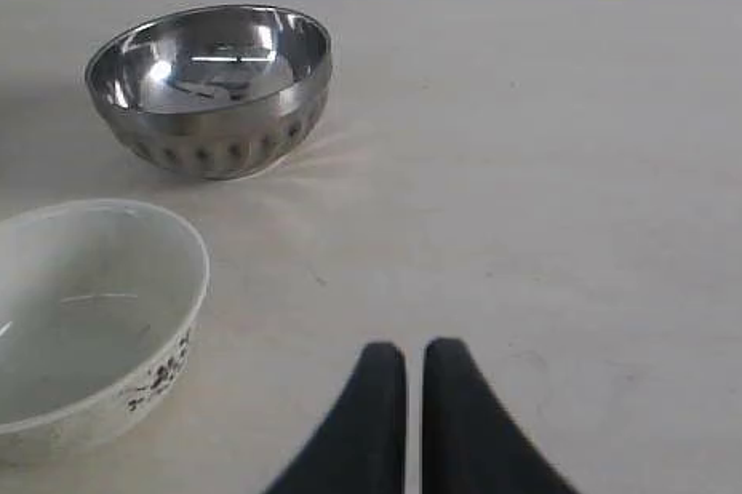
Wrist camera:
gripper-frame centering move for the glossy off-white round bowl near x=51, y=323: left: 16.4 centimetres, down: 11.4 centimetres
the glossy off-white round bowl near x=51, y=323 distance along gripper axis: 22.0 centimetres
